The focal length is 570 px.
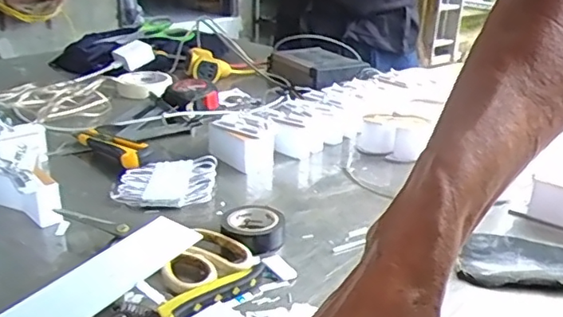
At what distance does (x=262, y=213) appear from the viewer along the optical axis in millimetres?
548

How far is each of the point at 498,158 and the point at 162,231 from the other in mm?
305

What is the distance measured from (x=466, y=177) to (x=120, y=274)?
0.928 ft

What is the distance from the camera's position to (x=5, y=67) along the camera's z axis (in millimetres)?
1078

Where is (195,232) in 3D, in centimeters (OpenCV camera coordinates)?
(-7.6, 6.6, 49.9)

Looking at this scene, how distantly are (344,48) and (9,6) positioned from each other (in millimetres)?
1602

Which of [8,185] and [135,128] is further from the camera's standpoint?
[135,128]

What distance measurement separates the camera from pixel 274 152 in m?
0.705

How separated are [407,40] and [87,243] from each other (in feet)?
3.106

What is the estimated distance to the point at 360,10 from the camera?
1213 mm

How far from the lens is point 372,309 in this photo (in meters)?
0.265

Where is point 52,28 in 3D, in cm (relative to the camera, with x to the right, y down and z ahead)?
(-98.7, -56.1, 243.5)

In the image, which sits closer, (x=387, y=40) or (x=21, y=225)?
(x=21, y=225)

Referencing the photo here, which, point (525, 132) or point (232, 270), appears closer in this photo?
point (525, 132)

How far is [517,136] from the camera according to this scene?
1.014ft

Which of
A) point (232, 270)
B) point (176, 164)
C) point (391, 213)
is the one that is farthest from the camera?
point (176, 164)

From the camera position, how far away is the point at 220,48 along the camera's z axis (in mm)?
1281

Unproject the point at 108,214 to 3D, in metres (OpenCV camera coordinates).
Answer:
(-0.174, 0.057, 0.569)

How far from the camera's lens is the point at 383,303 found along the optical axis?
265 mm

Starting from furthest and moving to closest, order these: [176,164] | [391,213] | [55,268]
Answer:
[176,164], [55,268], [391,213]

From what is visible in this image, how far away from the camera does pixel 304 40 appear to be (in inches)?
43.01

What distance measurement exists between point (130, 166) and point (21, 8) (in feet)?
6.256

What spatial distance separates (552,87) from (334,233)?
0.271 meters
